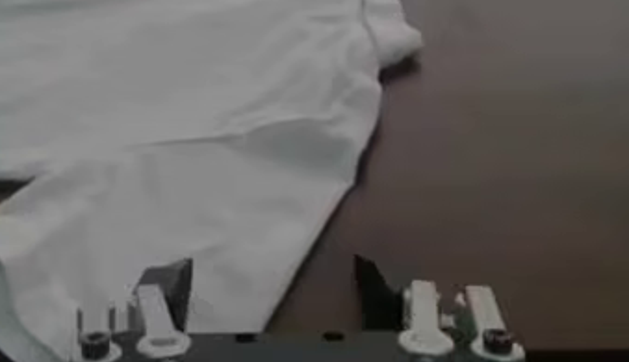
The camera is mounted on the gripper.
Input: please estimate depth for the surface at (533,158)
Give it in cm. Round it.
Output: The surface at (533,158) sits about 32 cm away.
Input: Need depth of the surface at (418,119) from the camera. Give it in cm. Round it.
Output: Roughly 35 cm from the viewpoint.
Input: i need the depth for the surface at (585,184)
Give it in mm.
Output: About 298 mm from the camera.
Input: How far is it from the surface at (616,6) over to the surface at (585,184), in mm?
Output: Roughly 245 mm.
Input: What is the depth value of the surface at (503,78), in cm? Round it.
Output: Around 39 cm.
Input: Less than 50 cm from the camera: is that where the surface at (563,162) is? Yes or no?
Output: yes
